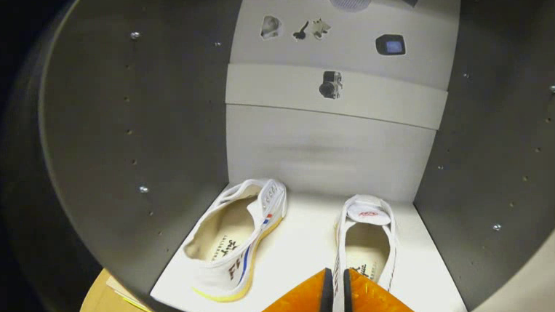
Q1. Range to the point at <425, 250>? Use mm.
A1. 262 mm

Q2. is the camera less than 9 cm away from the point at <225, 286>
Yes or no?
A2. no

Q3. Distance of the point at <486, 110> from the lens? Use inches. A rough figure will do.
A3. 7 in

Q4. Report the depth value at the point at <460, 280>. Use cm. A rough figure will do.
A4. 18 cm

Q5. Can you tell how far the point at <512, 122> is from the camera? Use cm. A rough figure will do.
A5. 14 cm

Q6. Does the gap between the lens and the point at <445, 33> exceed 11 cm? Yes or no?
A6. yes

